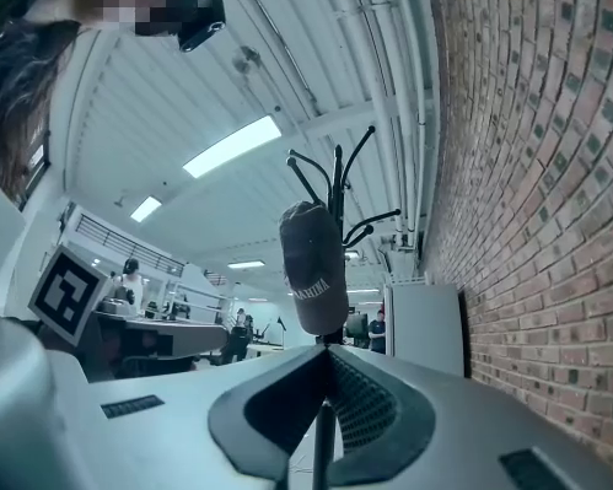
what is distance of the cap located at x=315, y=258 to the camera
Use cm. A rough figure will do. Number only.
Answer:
34
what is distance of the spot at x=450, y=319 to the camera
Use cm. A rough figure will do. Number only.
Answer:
106
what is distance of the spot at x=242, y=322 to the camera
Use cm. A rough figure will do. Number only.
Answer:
369
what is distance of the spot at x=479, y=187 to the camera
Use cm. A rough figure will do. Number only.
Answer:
72
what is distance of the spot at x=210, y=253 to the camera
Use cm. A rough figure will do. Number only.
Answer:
444
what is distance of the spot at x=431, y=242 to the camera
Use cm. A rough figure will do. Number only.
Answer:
230
